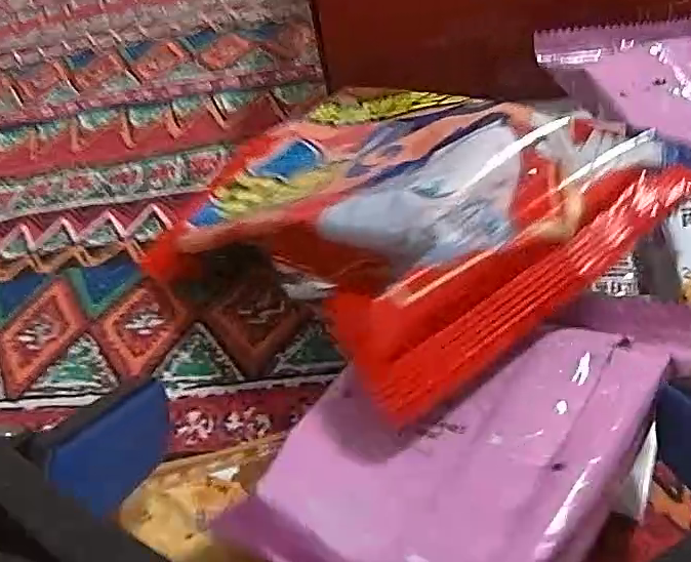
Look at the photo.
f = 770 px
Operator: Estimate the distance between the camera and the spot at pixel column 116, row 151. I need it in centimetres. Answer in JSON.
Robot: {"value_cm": 32.0}
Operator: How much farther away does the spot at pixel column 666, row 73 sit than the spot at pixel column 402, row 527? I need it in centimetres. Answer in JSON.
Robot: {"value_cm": 11.0}
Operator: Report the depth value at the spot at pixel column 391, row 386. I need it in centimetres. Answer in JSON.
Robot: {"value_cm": 14.1}
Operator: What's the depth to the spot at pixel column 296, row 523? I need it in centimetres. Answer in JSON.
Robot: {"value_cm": 12.8}
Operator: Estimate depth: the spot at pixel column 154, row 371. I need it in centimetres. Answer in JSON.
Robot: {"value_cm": 21.3}
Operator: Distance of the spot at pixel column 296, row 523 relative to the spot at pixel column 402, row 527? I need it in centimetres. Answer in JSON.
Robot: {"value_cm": 1.8}
